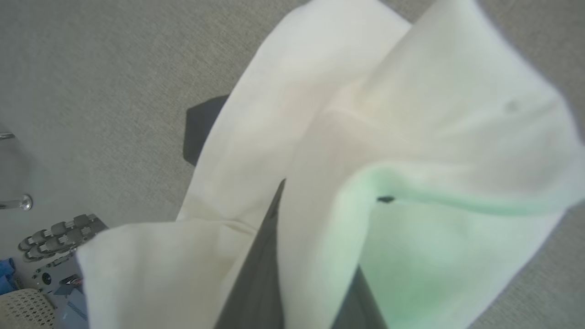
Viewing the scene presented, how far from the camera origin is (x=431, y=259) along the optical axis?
130 millimetres

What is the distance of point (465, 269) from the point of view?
131mm

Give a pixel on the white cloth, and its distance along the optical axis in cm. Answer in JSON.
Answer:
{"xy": [319, 91], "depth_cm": 12.7}

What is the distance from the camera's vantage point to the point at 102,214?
0.177m

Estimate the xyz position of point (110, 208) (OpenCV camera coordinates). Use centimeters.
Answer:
(-14.2, 3.5, 17.3)

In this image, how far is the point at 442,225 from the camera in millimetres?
128

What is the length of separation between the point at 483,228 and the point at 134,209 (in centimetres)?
23.2

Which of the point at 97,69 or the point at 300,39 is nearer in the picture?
the point at 300,39

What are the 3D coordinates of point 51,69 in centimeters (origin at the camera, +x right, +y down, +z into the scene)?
(-18.5, -7.2, 16.4)

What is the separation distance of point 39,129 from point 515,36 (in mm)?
338

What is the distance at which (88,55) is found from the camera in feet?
0.507

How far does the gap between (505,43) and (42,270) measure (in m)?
0.743

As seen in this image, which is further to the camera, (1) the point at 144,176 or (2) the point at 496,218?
(1) the point at 144,176

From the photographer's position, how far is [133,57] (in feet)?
0.483

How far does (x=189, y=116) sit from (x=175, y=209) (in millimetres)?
67

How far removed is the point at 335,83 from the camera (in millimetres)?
126

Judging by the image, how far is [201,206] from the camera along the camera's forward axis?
0.146 meters
